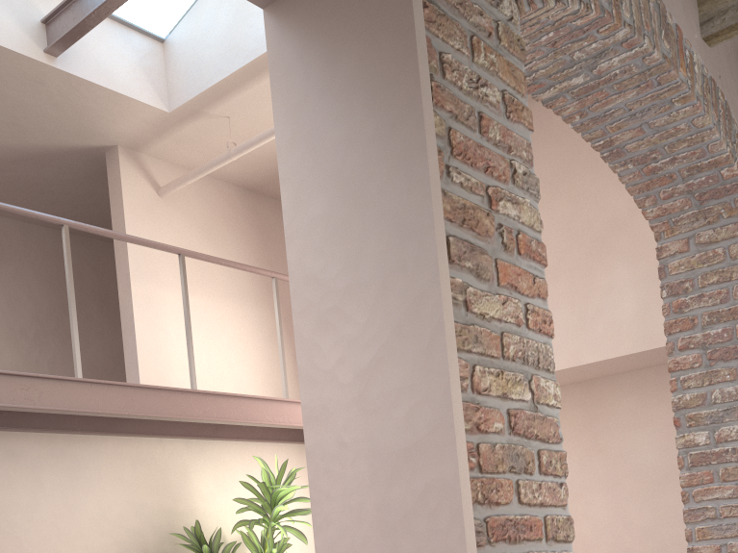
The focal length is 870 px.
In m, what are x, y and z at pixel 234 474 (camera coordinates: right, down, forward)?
(-1.09, 1.54, 6.89)

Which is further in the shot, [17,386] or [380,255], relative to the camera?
[17,386]

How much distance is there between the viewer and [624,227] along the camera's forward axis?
642 cm

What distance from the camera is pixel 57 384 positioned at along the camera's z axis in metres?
5.16

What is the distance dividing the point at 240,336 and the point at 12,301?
209 cm

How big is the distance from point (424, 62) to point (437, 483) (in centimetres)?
79

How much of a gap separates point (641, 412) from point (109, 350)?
4.95m

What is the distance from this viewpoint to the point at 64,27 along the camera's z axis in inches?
236

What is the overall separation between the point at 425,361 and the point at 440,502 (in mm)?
270

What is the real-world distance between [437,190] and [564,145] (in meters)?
5.32

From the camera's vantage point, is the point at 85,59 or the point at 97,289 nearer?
the point at 85,59

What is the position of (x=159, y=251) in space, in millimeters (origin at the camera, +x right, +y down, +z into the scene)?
(-1626, -175, 7127)

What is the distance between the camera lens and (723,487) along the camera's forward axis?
3.37 m

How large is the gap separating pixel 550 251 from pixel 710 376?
330 cm

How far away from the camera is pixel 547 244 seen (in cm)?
680

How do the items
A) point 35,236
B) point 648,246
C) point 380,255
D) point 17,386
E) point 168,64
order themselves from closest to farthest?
point 380,255 < point 17,386 < point 648,246 < point 168,64 < point 35,236

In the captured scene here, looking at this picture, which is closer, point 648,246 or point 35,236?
point 648,246

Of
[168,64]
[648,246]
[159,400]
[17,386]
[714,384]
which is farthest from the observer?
[168,64]

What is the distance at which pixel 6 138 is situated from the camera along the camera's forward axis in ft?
22.5

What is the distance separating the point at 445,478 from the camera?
62.9 inches

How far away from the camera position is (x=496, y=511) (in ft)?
5.47

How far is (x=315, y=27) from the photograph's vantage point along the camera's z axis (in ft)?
6.60

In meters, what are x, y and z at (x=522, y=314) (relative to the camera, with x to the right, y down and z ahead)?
(0.33, 0.08, 1.92)
